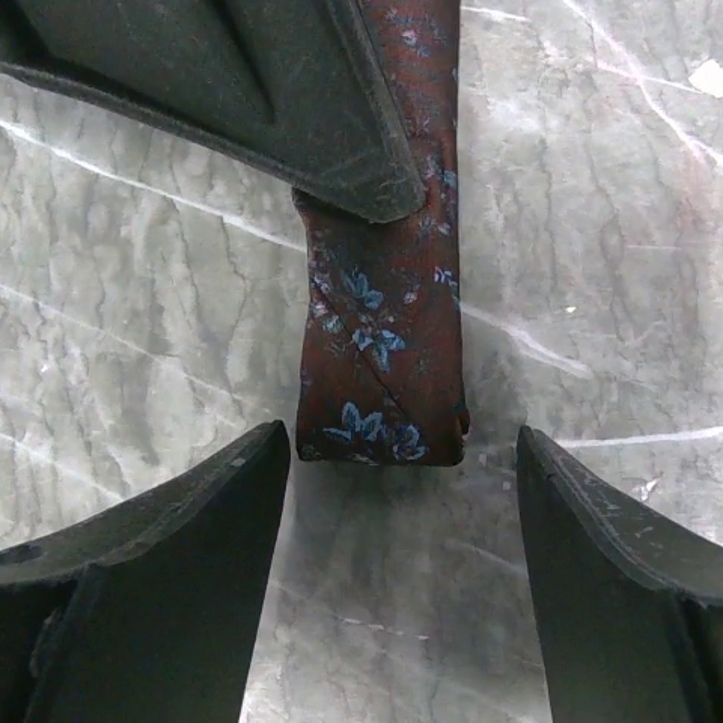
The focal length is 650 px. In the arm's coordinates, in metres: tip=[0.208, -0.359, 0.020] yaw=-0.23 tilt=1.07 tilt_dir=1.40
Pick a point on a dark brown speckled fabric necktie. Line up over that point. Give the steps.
Dark brown speckled fabric necktie: at (383, 414)
Going straight down, the gripper lands at: (400, 441)
Offset right in the picture ≈ -0.001 m
Offset up in the picture ≈ 0.005 m
Picture right, in the arm's axes = (cos(yaw), sin(yaw)) = (cos(-0.23), sin(-0.23)) = (0.974, -0.228)
Picture up, in the arm's axes = (-sin(yaw), cos(yaw)) = (0.228, 0.974)
Move = offset right × picture right + offset up × picture up = -0.001 × (0.974, -0.228) + 0.005 × (0.228, 0.974) = (0.000, 0.005) m
New position = tip + move = (0.208, -0.359) + (0.000, 0.005) = (0.208, -0.354) m
Distance to move = √(0.000² + 0.005²) = 0.005 m
Already lined up (within 0.02 m)? 0.005 < 0.02, so yes
